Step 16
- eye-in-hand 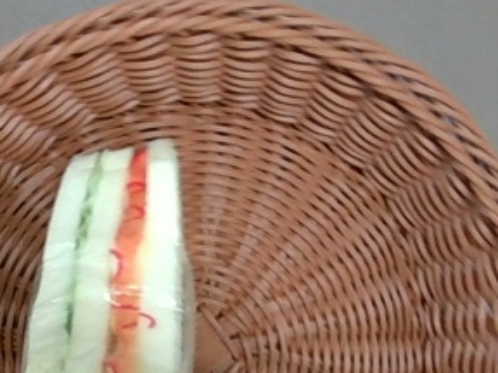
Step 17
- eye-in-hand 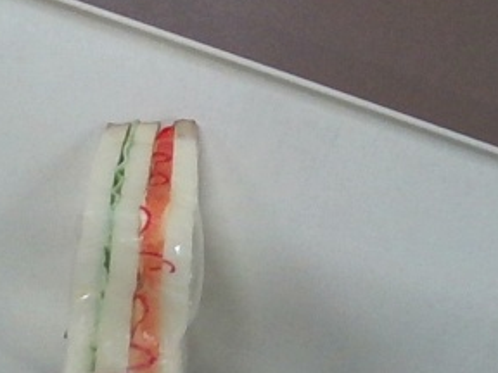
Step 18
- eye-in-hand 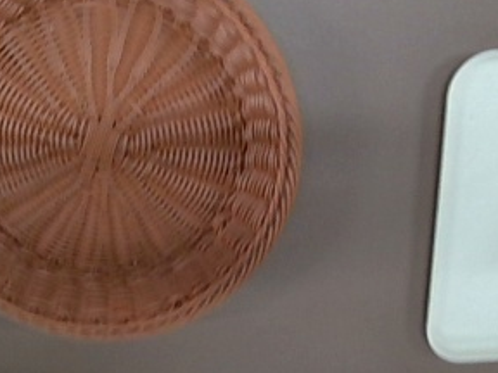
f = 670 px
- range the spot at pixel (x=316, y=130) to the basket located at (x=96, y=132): 17.3cm
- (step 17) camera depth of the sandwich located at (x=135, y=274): 27.5cm
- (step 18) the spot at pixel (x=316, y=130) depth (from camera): 54.1cm
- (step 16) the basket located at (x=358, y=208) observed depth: 30.9cm
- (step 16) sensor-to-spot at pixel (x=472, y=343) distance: 29.7cm
